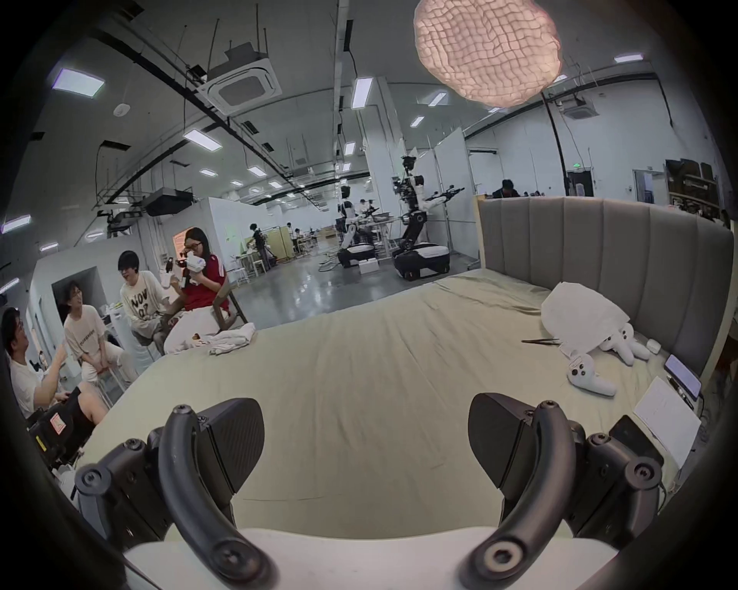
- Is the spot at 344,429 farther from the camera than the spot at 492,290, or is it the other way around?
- The spot at 492,290.
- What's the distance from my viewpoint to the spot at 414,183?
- About 2.24 m.
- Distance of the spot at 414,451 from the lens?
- About 0.31 m.
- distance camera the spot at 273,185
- About 6.72 m.
